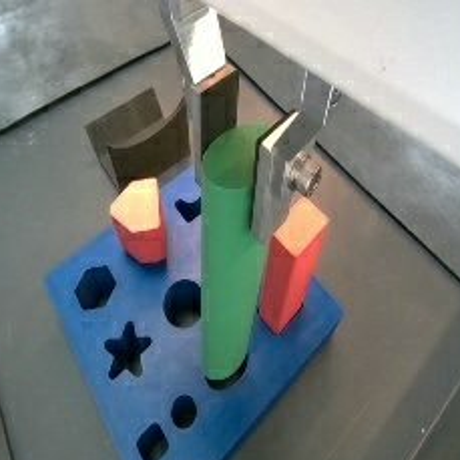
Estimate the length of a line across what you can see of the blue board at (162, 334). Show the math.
Physical size ≈ 23.9 cm
Edge pixels: (73, 255), (258, 419)
Size in pixels = √((258 − 73)² + (419 − 255)²) = 247 px
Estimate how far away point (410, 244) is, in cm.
41.5
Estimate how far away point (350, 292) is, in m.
0.386
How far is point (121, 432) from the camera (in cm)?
27.3
